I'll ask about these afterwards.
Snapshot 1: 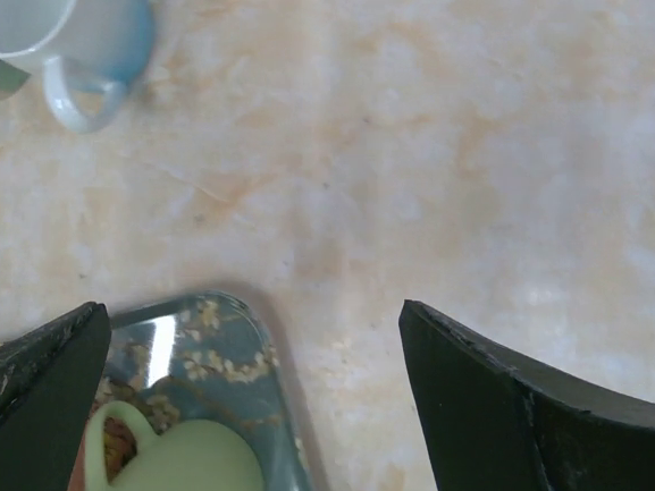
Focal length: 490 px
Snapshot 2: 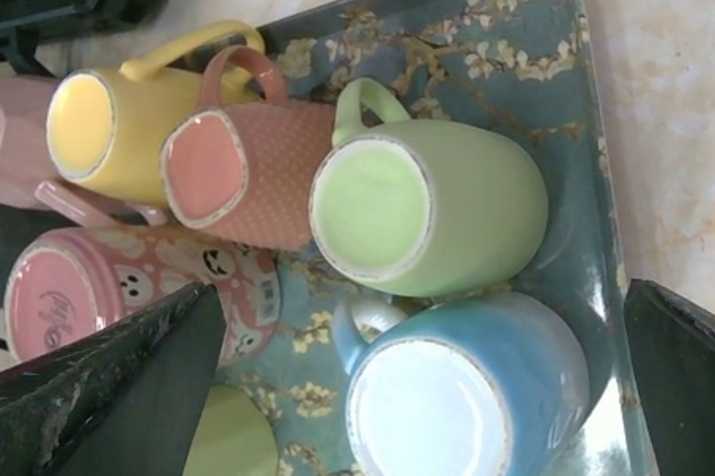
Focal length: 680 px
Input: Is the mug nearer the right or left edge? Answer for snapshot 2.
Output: right
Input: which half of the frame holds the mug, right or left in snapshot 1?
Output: left
